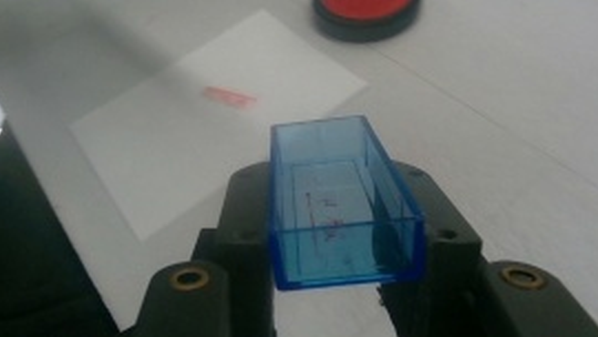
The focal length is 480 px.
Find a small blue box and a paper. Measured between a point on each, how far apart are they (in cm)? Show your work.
Small blue box: at (364, 200), depth: about 9.6 cm
Paper: at (167, 138), depth: about 27.2 cm
Offset in the image plane: about 8.5 cm
Depth offset = 27.2 - 9.6 = 17.6 cm
Total distance = sqrt(offset in the image plane^2 + depth offset^2) = sqrt(8.5^2 + 17.6^2) = 19.5 cm
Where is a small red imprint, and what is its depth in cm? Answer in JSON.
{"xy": [227, 96], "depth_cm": 28.4}
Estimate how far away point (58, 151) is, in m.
0.281
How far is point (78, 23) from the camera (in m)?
0.358
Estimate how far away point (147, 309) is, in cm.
6.5
